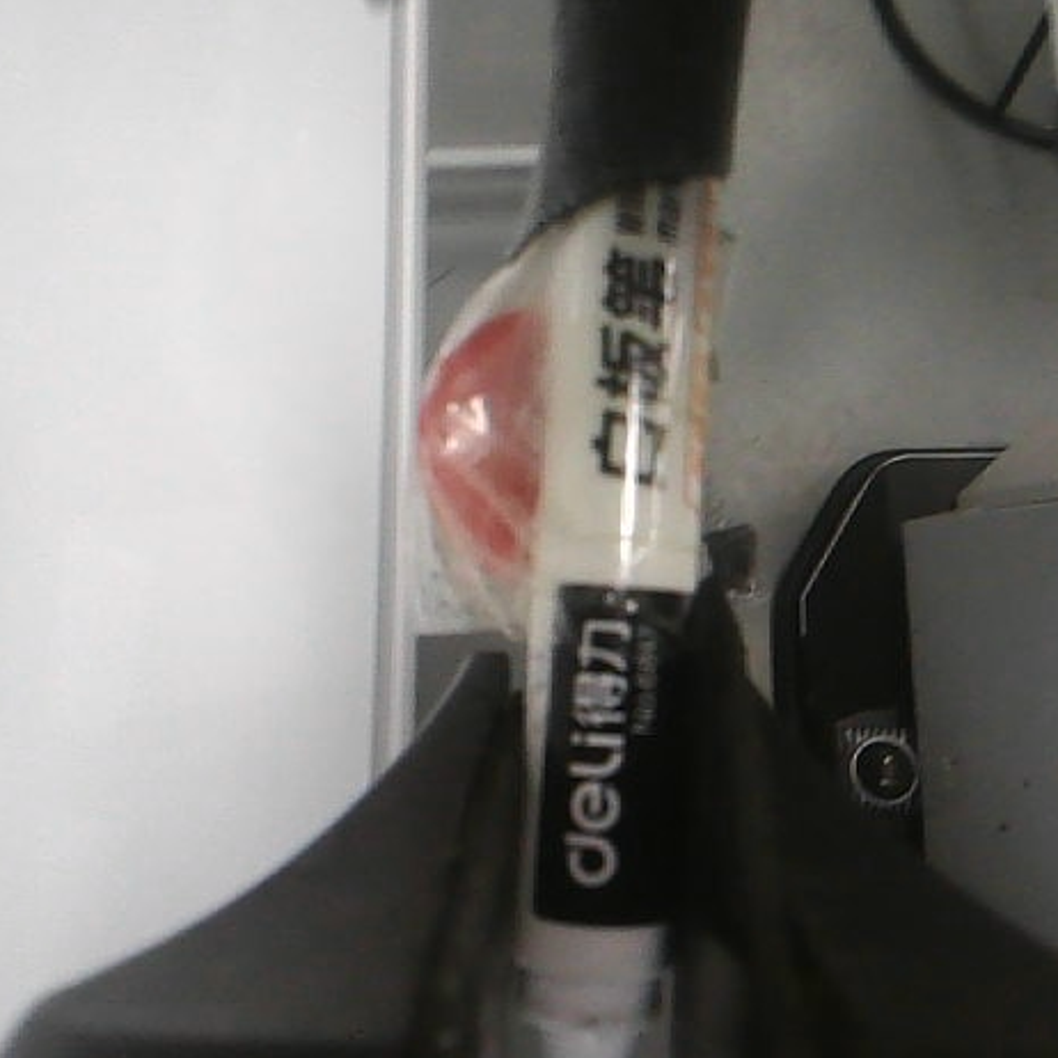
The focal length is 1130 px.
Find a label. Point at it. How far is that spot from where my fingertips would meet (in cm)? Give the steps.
Where the fingertips would meet: at (599, 801), depth ≈ 11.6 cm
Label: at (605, 823), depth ≈ 9.9 cm
Ahead = object depth - fingertip depth = 9.9 - 11.6 = -1.7 cm
Right of the fingertips ≈ 0.1 cm
Down from the fingertips ≈ -0.3 cm
Distance = sqrt(ahead^2 + right^2 + down^2) = sqrt((-1.7)^2 + 0.1^2 + (-0.3)^2) = 1.7 cm
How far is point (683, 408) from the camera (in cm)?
10.3
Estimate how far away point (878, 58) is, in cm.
114.6
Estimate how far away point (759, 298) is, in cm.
107.8
